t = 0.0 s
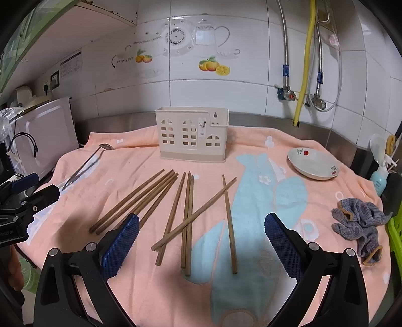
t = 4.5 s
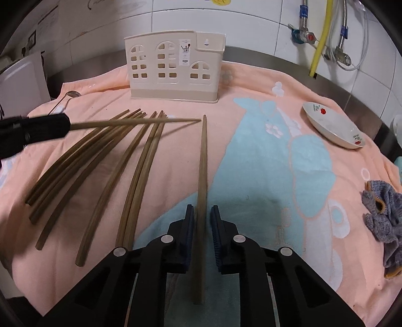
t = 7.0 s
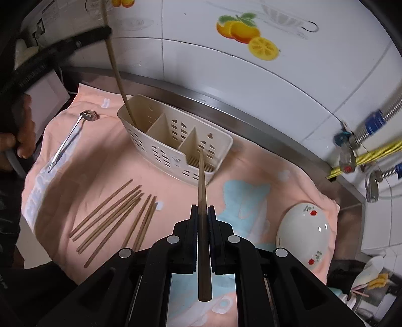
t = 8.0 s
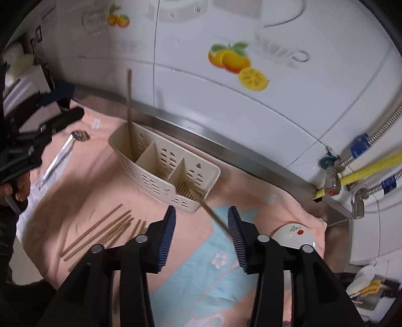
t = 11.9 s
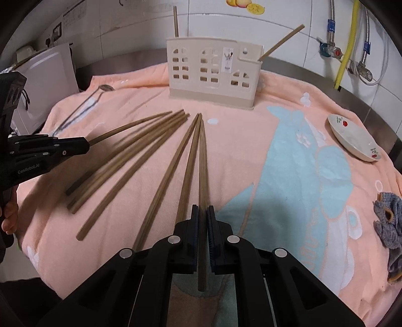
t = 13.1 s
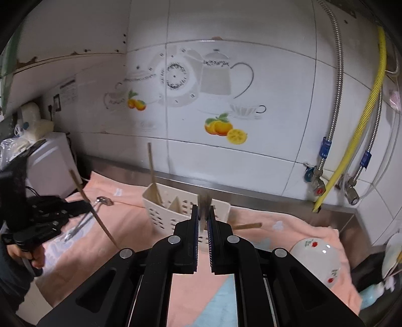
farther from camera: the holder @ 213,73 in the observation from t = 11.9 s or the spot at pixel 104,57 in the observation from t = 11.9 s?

The spot at pixel 104,57 in the observation from t = 11.9 s is further away.

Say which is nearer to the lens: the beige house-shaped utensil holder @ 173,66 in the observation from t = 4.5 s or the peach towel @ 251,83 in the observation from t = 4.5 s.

The beige house-shaped utensil holder sits closer.

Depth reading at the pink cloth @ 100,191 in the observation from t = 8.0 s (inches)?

Roughly 12.6 inches.

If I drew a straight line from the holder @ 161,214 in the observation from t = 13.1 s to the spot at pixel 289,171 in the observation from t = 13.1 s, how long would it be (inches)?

About 12.7 inches apart.

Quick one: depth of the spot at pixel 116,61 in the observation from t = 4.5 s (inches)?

Around 12.0 inches.

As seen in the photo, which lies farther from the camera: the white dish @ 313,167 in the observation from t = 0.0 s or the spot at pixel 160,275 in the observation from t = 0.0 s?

That would be the white dish @ 313,167 in the observation from t = 0.0 s.

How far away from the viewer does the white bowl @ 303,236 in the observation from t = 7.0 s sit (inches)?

12.3 inches.

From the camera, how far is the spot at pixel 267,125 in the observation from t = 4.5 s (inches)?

It's about 9.5 inches away.

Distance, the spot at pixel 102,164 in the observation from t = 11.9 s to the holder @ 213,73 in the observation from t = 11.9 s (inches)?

Close to 9.8 inches.

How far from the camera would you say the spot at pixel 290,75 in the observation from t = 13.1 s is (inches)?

Around 9.0 inches.

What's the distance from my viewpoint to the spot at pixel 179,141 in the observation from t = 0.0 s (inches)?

Roughly 16.1 inches.

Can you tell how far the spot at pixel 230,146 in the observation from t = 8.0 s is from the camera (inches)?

About 12.1 inches.

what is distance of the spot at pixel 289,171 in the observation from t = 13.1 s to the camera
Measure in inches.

Roughly 13.5 inches.

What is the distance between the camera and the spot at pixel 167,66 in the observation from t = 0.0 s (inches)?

It's 16.6 inches away.

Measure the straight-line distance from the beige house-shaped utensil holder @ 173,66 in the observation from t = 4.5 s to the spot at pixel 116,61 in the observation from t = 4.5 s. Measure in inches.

They're about 9.4 inches apart.

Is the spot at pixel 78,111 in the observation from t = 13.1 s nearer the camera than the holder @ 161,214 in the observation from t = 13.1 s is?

No.

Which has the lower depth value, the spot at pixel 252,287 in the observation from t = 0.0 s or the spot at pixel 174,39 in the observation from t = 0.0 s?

Should be the spot at pixel 252,287 in the observation from t = 0.0 s.

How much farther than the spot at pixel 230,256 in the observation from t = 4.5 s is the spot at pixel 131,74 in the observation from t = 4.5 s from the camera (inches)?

Roughly 7.1 inches.

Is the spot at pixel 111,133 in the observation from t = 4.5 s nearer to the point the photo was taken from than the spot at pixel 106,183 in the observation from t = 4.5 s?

No.

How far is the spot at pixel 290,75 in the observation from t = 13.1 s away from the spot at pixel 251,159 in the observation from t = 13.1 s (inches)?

Roughly 8.6 inches in a straight line.

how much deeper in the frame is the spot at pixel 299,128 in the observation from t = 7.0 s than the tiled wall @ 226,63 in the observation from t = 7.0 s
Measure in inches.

About 1.6 inches.

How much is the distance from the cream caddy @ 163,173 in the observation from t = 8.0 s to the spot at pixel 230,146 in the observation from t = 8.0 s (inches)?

The distance is about 6.3 inches.

